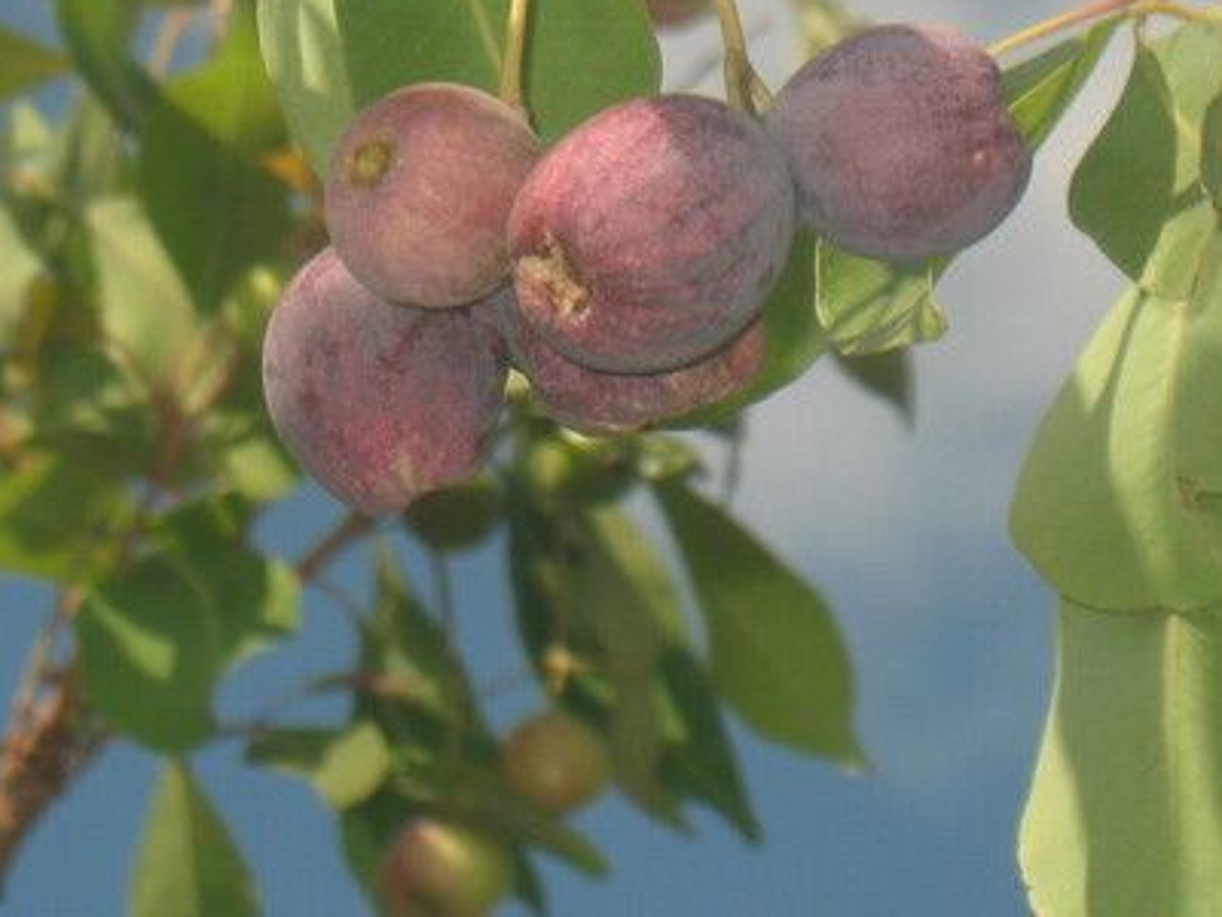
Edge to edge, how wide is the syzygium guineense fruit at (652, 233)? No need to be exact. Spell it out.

Three centimetres.

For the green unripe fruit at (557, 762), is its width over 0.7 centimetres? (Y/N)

Y.

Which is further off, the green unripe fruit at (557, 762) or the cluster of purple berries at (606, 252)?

The green unripe fruit.

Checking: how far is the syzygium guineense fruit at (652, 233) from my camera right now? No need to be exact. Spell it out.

Forty-two centimetres.

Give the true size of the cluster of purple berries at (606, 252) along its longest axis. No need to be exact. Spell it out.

Seven centimetres.

